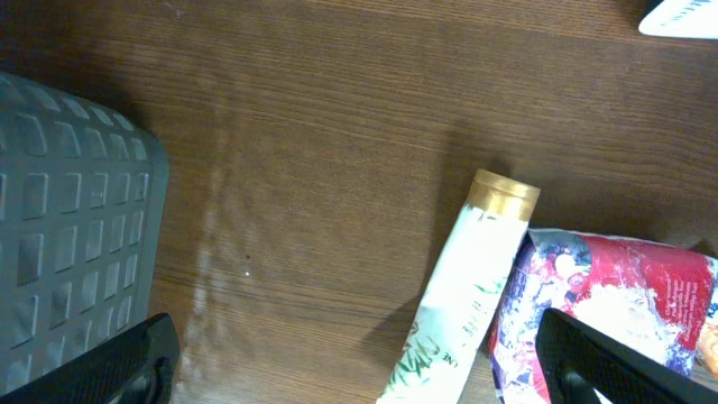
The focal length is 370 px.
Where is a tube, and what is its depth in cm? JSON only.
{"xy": [460, 301], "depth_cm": 27.7}
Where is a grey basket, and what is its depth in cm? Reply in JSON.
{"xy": [83, 163], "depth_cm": 22.1}
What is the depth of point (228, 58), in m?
0.318
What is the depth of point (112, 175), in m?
0.248
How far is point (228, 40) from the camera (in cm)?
31.6
